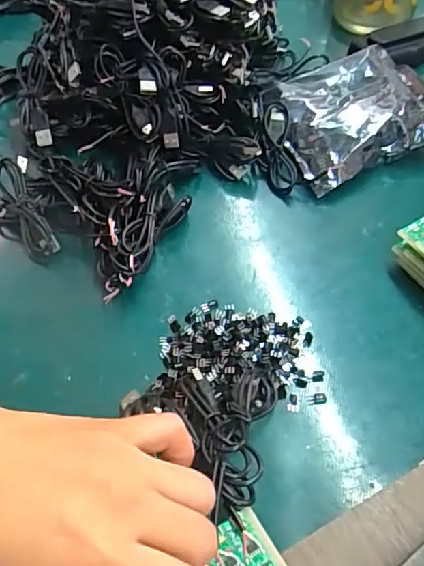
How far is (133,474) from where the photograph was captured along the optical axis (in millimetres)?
208

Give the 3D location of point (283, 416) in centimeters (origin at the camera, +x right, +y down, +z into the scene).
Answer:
(4.4, 8.4, 32.7)

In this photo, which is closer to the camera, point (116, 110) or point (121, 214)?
point (121, 214)

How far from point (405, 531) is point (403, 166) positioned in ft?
1.010

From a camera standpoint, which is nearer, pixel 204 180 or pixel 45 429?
pixel 45 429

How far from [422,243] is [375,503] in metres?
0.181

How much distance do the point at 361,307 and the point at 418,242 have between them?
0.193 feet

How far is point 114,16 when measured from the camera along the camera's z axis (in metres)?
0.425

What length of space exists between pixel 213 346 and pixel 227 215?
0.127 metres

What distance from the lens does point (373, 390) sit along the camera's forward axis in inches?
13.24

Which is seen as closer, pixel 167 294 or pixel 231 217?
pixel 167 294

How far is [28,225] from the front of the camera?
0.394 meters

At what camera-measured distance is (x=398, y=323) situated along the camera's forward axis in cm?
36.7

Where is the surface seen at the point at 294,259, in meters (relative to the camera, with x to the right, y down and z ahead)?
(0.063, -0.018, 0.399)

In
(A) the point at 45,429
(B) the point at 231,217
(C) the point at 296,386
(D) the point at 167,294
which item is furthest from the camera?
(B) the point at 231,217

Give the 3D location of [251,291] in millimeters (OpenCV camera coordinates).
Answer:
(29, 6, 381)

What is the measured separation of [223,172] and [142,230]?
0.102 m

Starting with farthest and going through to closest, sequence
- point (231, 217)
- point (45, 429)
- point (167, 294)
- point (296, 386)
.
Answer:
point (231, 217), point (167, 294), point (296, 386), point (45, 429)

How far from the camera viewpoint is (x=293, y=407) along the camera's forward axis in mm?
331

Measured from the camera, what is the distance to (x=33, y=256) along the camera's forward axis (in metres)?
0.395

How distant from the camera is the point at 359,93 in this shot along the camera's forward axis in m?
0.460

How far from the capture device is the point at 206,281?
0.387 m

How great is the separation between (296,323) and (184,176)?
0.549 ft
